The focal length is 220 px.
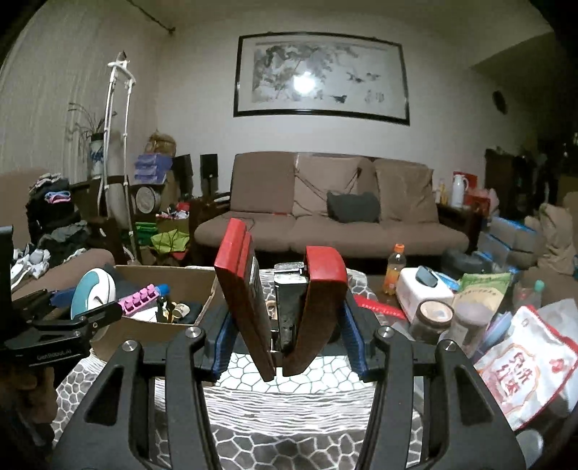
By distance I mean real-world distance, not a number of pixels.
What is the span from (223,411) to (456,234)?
1660 millimetres

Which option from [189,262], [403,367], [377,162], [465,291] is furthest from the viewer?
[377,162]

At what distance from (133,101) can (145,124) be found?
1.014 ft

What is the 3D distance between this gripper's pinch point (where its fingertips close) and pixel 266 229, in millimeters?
1222

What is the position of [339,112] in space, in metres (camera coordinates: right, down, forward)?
(0.480, -1.111, 1.809)

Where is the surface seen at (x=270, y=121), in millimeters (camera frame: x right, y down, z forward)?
(-157, -1032, 1880)

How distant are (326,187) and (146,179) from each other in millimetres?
1587

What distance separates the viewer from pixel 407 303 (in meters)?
0.528

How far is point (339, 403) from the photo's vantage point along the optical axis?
295 mm

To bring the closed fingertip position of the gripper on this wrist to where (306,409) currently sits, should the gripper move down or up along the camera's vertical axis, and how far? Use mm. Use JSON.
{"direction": "down", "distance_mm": 259}

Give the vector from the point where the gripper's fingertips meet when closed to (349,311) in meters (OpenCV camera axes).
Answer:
(0.027, -0.001, -0.035)

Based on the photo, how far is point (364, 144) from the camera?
1857mm

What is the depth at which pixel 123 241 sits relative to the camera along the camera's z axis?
4.110ft

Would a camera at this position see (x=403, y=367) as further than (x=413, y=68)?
No

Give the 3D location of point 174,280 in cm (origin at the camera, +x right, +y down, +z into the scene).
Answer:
(-25.7, 10.7, 45.3)

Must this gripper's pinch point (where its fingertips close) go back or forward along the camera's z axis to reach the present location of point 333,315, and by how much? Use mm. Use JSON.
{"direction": "back", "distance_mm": 26}

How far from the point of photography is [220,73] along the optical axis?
1.771m

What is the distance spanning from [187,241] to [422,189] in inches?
76.26

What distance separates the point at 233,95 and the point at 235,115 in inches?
8.48

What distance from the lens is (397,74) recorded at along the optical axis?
1.627m

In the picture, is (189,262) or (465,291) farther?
(189,262)

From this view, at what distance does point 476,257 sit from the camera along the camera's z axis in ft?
2.106

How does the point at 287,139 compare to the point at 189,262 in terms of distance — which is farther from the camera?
the point at 287,139

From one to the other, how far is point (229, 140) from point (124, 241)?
1.307 meters

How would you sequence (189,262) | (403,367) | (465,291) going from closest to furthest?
(403,367) → (465,291) → (189,262)

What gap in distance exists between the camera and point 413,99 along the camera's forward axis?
5.527 ft

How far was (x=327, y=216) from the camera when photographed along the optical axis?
1649 millimetres
